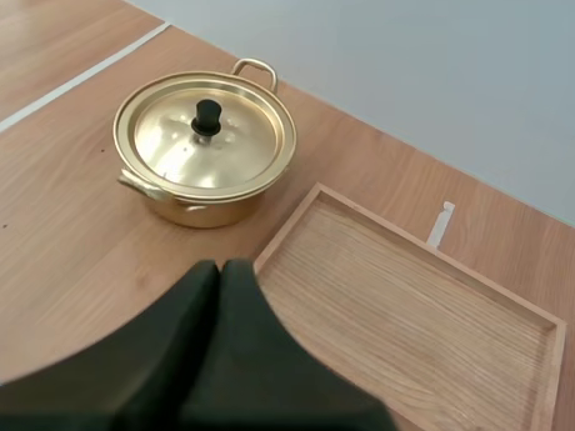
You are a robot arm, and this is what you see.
Operator: Edge to edge, how wide is the pot seen at (203,159)? Answer in m. No need to be exact. Leave out the unit.
Robot: 0.16
Operator: Depth estimate for the pot seen at (203,159), please. Answer in m. No need to be exact. Leave out the unit.
Robot: 0.43
Operator: What's the camera depth reading for the wooden tray seen at (413,309)? Answer in m. No need to be exact. Leave out the unit.
Robot: 0.43
